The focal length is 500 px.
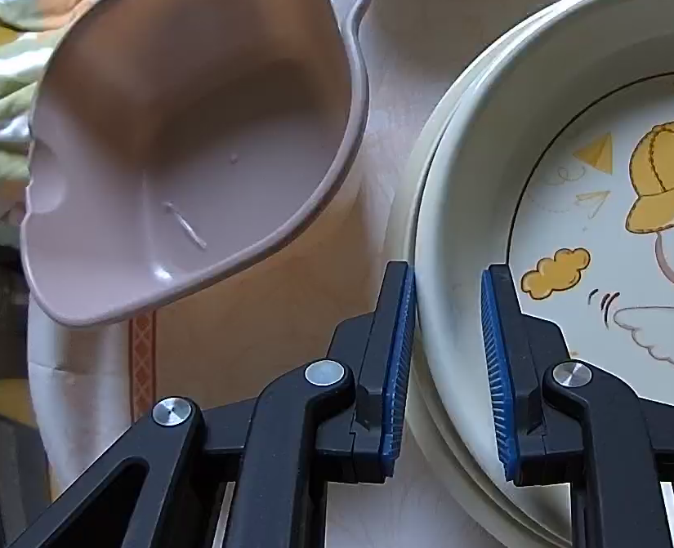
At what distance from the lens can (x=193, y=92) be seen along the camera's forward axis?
227 millimetres

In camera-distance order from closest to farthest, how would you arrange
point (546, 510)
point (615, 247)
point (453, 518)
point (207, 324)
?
point (546, 510)
point (615, 247)
point (453, 518)
point (207, 324)

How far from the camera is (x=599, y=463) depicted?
2.40 inches

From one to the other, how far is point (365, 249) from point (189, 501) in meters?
0.126

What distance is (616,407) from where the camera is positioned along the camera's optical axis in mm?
70

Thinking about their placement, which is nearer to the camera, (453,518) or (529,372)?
(529,372)

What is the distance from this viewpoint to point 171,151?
0.228 meters

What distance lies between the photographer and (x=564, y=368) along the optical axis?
0.079 m

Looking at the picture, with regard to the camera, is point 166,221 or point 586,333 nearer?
point 586,333

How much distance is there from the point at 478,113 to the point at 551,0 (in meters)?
0.096

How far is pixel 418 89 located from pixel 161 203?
0.127m

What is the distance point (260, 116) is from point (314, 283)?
3.14 inches

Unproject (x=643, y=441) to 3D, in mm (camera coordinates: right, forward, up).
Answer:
(43, 62, -28)

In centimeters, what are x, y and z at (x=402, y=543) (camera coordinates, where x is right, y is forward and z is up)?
(1.7, 15.8, -9.6)

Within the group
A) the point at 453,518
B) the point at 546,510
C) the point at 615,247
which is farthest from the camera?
the point at 453,518

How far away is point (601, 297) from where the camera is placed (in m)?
0.129

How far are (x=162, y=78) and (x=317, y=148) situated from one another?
9.2 cm

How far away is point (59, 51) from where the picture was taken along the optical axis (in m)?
0.191

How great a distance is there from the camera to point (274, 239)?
0.124 m

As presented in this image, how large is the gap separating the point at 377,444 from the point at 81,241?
163 millimetres

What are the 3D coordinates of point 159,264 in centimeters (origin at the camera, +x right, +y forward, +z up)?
(-7.9, 21.6, 0.1)

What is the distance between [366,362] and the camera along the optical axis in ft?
0.298

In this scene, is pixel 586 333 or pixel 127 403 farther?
pixel 127 403
